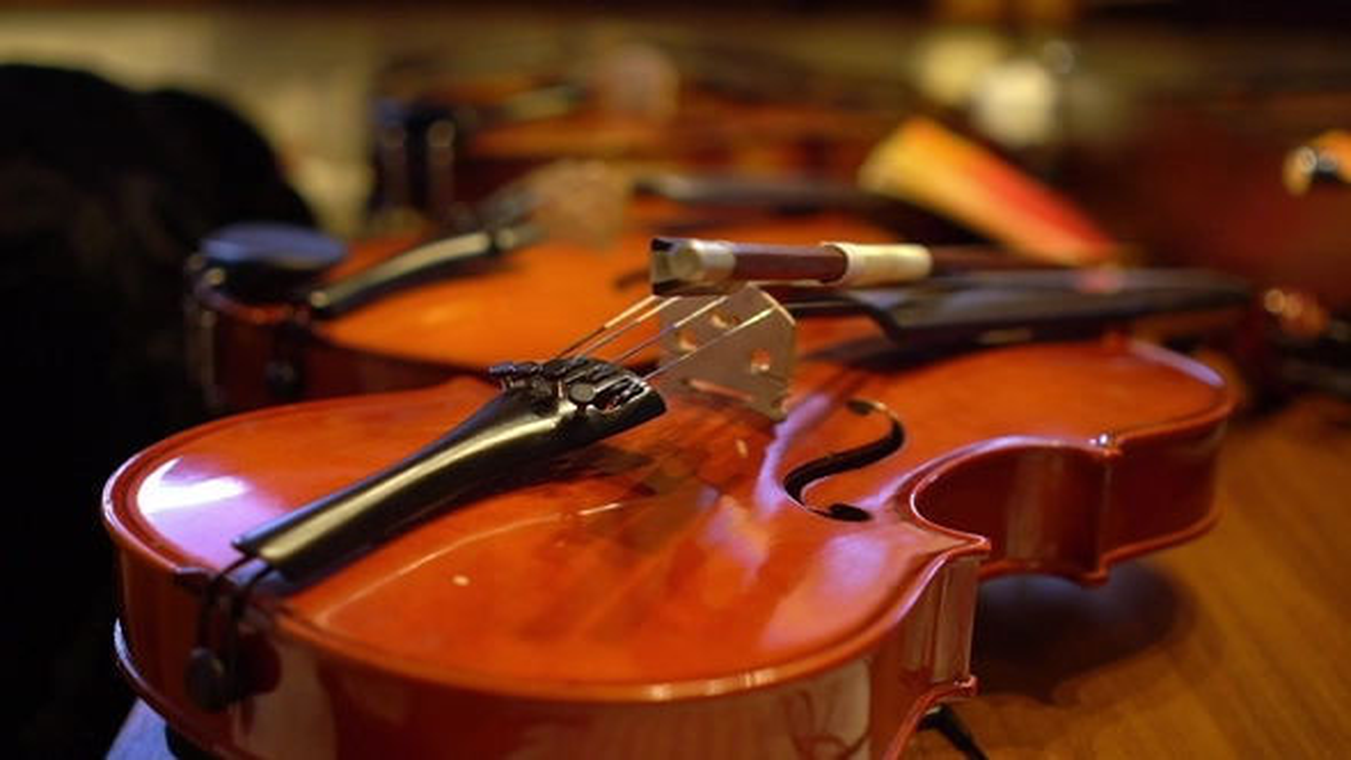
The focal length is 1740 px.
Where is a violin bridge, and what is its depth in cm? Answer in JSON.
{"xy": [736, 351], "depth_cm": 51.3}
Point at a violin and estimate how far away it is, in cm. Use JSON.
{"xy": [447, 291], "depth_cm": 65.3}
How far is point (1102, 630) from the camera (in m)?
0.54
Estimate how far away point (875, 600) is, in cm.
41.7
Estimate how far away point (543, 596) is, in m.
0.41
